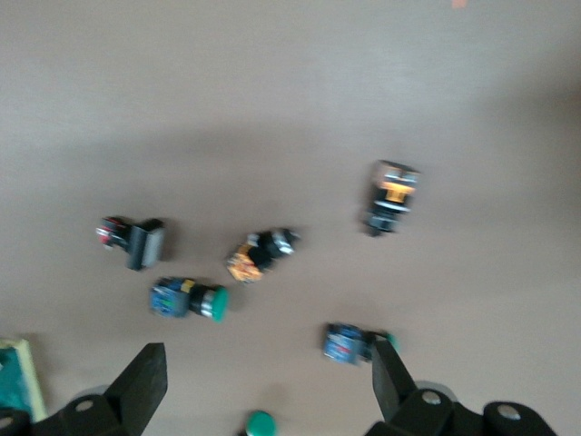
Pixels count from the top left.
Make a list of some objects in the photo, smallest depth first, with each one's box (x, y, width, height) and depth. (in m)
1. small toy truck: [366, 161, 53, 76]; 0.334 m
2. small toy truck: [226, 228, 74, 55]; 0.366 m
3. teal round cap: [212, 286, 17, 37]; 0.385 m
4. small toy truck: [323, 322, 76, 43]; 0.391 m
5. teal box: [0, 339, 46, 82]; 0.420 m

